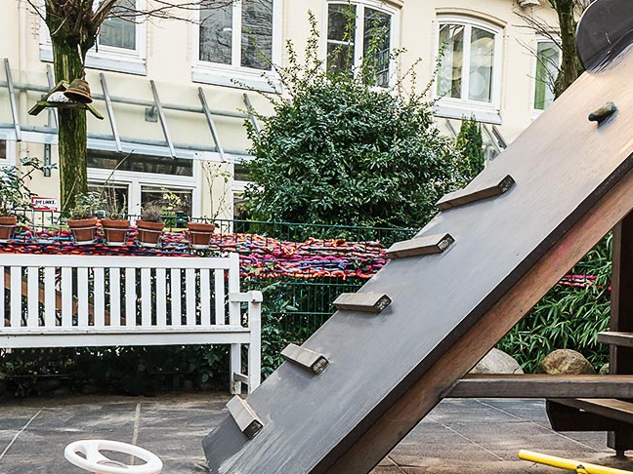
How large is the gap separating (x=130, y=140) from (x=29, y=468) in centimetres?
1216

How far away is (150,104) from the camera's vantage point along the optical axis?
54.7 ft

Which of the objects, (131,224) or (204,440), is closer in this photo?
(204,440)

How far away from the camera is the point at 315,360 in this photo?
153 inches

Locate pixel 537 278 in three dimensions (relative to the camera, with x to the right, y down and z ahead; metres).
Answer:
(0.78, 0.15, 2.97)

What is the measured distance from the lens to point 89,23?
10.0 meters

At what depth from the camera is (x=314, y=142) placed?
10143 millimetres

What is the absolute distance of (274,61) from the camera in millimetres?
18170

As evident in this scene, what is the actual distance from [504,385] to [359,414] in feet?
1.97

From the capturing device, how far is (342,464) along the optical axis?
290 centimetres

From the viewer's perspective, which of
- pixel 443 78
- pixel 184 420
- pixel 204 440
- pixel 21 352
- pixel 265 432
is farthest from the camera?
pixel 443 78

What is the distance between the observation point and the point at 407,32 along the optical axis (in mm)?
19550

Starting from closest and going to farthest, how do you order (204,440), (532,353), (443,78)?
(204,440) → (532,353) → (443,78)

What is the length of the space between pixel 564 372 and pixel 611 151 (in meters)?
6.15

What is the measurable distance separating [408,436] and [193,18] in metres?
13.1

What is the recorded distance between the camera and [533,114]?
20.8 meters

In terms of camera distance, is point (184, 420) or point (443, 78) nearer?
point (184, 420)

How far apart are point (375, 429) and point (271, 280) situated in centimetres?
590

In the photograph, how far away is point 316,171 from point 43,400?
4065mm

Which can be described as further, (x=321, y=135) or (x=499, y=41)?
(x=499, y=41)

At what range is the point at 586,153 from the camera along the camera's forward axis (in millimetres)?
3472

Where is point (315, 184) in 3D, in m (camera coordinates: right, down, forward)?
(0.00, -0.58, 10.01)

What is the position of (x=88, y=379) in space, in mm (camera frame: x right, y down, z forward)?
(-2061, 1311, 7876)
